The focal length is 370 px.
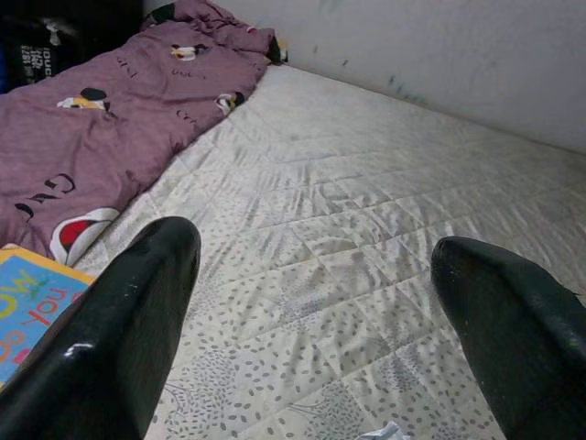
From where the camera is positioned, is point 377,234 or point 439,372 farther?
point 377,234

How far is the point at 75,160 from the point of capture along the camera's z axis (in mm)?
646

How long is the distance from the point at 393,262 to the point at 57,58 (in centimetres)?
122.5

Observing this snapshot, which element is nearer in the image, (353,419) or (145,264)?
(145,264)

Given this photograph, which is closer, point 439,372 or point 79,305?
point 79,305

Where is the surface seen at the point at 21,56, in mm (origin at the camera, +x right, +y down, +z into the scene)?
(-871, -528, 1175)

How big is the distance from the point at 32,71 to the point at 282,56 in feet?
2.714

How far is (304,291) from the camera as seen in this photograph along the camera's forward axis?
560 millimetres

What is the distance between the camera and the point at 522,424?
0.221ft

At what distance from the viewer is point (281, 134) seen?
3.067ft

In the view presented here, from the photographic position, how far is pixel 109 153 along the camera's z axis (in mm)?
677

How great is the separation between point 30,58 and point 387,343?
136.2 cm

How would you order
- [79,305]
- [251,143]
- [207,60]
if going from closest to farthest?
[79,305] < [251,143] < [207,60]

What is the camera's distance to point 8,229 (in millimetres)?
480

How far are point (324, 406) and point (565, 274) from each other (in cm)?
62.0

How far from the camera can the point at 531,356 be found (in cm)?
6.3

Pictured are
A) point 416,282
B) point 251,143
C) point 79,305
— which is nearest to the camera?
point 79,305

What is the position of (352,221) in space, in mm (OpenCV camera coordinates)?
(110, -1, 724)

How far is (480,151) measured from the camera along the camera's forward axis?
115.7 cm

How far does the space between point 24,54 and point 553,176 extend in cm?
170.5

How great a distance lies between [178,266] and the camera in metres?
0.083

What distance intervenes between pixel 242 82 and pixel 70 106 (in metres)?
0.454

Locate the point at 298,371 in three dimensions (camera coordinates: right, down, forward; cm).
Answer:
(0.4, 18.6, 46.0)
